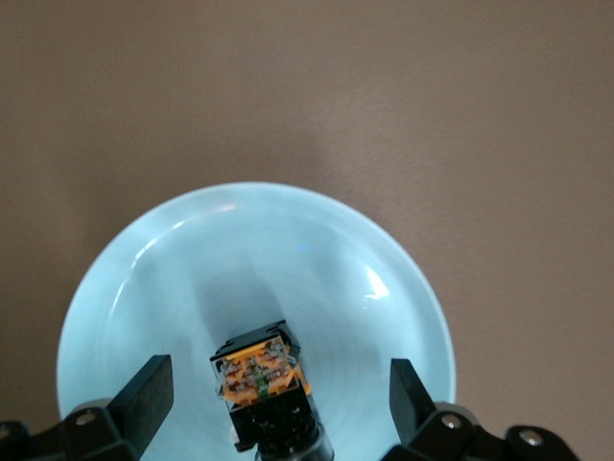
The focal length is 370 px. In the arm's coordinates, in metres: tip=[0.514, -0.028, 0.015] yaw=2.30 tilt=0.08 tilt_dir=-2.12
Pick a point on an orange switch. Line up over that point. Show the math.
Orange switch: at (264, 384)
Going straight down, the gripper lands at: (284, 367)
Gap right in the image ~ -0.008 m
Gap up in the image ~ -0.003 m
Image right, in the arm's axes = (cos(yaw), sin(yaw)) = (cos(2.30), sin(2.30)) = (-0.666, 0.746)
Image up, in the arm's axes = (-sin(yaw), cos(yaw)) = (-0.746, -0.666)
Move = gap right * image right + gap up * image up = -0.008 * (-0.666, 0.746) + (-0.003) * (-0.746, -0.666) = (0.008, -0.004) m
New position = tip + move = (0.514, -0.028) + (0.008, -0.004) = (0.522, -0.032) m
Distance to move = sqrt(0.008**2 + (-0.004)**2) = 0.009 m
Lined up already (within 0.02 m)? 0.009 < 0.02, so yes
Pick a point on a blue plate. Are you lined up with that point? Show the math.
Blue plate: at (192, 279)
Going straight down, the gripper lands at: (284, 367)
Gap right in the image ~ -0.047 m
Gap up in the image ~ 0.036 m
Image right, in the arm's axes = (cos(yaw), sin(yaw)) = (cos(2.30), sin(2.30)) = (-0.666, 0.746)
Image up, in the arm's axes = (-sin(yaw), cos(yaw)) = (-0.746, -0.666)
Move = gap right * image right + gap up * image up = -0.047 * (-0.666, 0.746) + 0.036 * (-0.746, -0.666) = (0.004, -0.059) m
New position = tip + move = (0.514, -0.028) + (0.004, -0.059) = (0.518, -0.087) m
Distance to move = sqrt(0.004**2 + (-0.059)**2) = 0.059 m
Lined up (within 0.02 m)? 0.059 >= 0.02, so no
